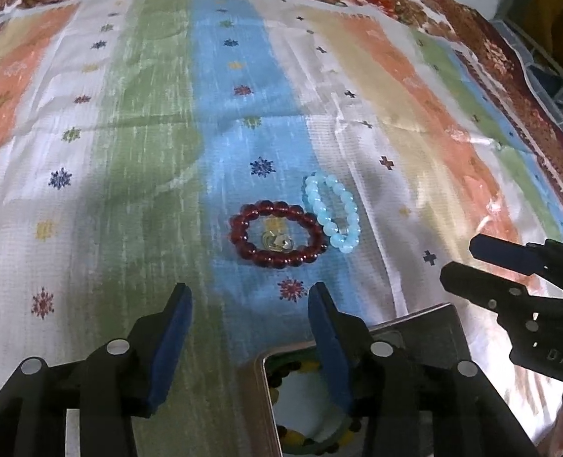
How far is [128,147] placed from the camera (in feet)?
0.826

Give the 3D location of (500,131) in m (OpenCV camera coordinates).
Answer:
(0.473, -0.198, 0.500)

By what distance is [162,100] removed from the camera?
0.290 metres

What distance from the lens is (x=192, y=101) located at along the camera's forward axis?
0.299 meters

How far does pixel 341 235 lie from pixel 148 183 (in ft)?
0.554

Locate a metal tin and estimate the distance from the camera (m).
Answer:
[454,328], 0.178 m

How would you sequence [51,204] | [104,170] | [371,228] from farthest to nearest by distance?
1. [371,228]
2. [104,170]
3. [51,204]

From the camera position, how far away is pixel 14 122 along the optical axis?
0.733ft

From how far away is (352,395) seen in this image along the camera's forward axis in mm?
70

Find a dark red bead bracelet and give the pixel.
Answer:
(277, 233)

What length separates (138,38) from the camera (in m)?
0.333

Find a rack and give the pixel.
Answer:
(555, 71)

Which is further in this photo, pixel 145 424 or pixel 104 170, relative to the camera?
pixel 104 170

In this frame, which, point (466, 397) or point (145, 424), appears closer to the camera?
point (466, 397)

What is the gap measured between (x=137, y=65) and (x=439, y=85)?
545 mm

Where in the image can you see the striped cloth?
(145, 138)

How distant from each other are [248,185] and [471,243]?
0.627 ft

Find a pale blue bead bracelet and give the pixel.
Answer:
[332,211]

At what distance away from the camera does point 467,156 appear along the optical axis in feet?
1.279

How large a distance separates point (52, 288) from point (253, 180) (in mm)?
193

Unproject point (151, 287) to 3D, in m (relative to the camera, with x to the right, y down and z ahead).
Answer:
(-0.091, 0.043, 0.198)

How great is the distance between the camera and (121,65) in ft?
0.985
